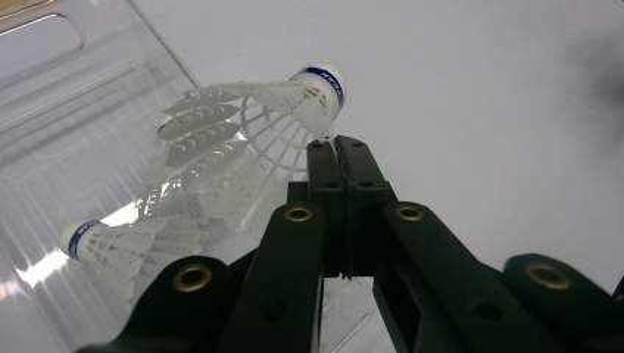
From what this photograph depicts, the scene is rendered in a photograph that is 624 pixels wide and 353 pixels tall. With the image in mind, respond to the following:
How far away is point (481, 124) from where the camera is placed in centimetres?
31.3

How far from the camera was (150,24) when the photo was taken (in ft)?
0.936

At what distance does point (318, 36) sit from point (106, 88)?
19.5cm

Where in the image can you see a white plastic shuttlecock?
[250, 125]

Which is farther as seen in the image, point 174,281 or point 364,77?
point 364,77

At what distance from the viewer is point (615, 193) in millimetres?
311

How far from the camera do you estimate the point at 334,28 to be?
0.322 metres

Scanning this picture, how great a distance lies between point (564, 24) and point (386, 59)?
9.84 inches

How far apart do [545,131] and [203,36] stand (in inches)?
13.73

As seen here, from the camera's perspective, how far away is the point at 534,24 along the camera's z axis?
37.6 centimetres

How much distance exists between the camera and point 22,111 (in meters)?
0.241

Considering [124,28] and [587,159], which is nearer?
[124,28]

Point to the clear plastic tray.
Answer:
(66, 111)

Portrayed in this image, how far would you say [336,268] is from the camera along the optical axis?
0.088 meters

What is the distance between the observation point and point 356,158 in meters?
0.105

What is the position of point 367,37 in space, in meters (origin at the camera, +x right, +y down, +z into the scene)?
(0.056, -0.142, 0.325)

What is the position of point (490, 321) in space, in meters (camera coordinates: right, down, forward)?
(0.028, 0.022, 0.049)

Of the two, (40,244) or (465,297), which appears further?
(40,244)

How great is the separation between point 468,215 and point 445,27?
0.696 ft
